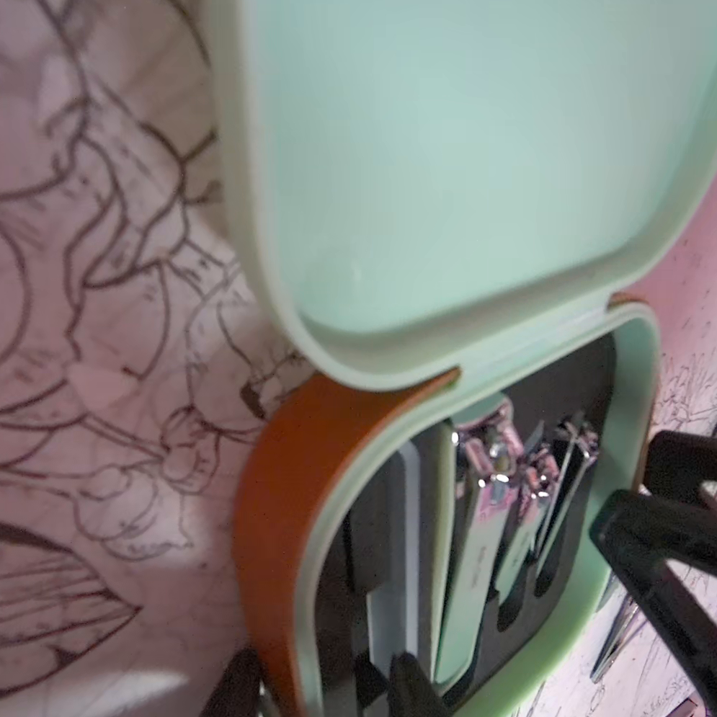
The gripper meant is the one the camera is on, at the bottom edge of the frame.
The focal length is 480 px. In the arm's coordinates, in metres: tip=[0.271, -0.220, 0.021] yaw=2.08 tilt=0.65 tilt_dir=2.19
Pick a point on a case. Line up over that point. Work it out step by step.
Case: at (473, 138)
Where the gripper would land: (326, 679)
Offset right in the image ≈ 0.010 m
Offset up in the image ≈ 0.088 m
Image right, in the arm's axes = (cos(yaw), sin(yaw)) = (cos(2.08), sin(2.08)) = (-0.487, 0.873)
Image up, in the arm's axes = (-sin(yaw), cos(yaw)) = (-0.873, -0.487)
Move = offset right × image right + offset up × image up = 0.010 × (-0.487, 0.873) + 0.088 × (-0.873, -0.487) = (-0.082, -0.034) m
New position = tip + move = (0.271, -0.220) + (-0.082, -0.034) = (0.189, -0.254) m
Distance to move = √((-0.082)² + (-0.034)²) = 0.089 m
Lined up before the move (within 0.02 m)? 0.089 ≥ 0.02, so no
